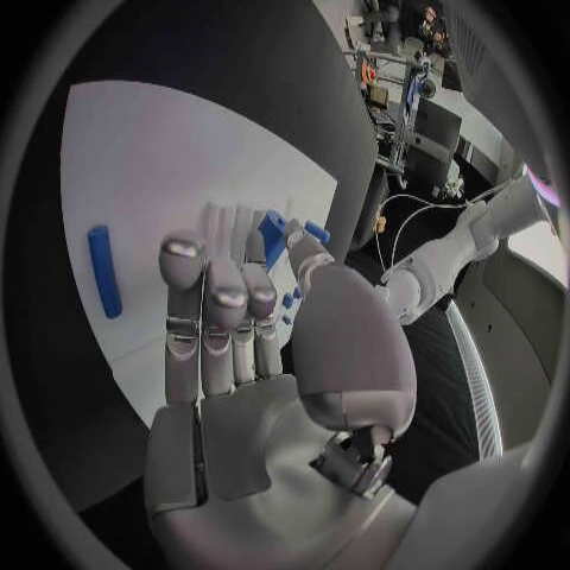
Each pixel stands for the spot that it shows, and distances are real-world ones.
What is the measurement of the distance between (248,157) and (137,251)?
0.379ft

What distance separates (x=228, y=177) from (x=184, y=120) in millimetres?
55

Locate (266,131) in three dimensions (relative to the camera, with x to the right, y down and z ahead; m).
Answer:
(-0.014, -0.123, 0.132)

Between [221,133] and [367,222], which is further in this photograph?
[367,222]

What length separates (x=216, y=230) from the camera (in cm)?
14.0

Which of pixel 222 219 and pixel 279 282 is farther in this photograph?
pixel 279 282

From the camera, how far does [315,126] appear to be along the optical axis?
18.1 centimetres

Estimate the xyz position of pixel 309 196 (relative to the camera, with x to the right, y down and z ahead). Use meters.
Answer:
(0.046, -0.111, 0.236)

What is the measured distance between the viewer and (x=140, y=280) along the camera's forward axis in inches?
3.86

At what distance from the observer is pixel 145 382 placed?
126 mm

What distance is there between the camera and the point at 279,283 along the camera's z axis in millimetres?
269

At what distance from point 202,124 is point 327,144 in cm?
20.8

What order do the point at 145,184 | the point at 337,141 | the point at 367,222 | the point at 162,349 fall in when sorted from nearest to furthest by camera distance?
the point at 145,184 → the point at 162,349 → the point at 337,141 → the point at 367,222

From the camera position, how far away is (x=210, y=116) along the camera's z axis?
0.294ft

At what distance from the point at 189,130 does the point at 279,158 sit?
0.104 metres

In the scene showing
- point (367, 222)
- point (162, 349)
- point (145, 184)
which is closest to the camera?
point (145, 184)

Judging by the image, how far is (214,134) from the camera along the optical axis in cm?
9.9

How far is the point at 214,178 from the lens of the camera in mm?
116

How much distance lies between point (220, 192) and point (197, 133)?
0.046 meters

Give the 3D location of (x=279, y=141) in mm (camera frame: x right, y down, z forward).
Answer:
(-1, -125, 150)

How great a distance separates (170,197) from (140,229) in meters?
0.029

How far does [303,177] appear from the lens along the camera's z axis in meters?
0.206

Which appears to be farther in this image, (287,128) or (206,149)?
(287,128)
